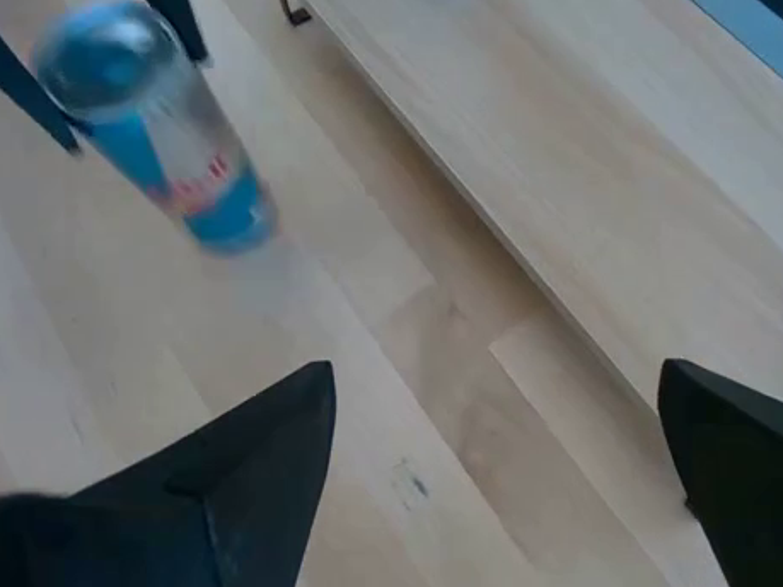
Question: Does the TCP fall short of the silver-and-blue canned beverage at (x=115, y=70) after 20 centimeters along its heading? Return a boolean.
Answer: false

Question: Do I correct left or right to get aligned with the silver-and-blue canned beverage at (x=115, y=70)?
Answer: left

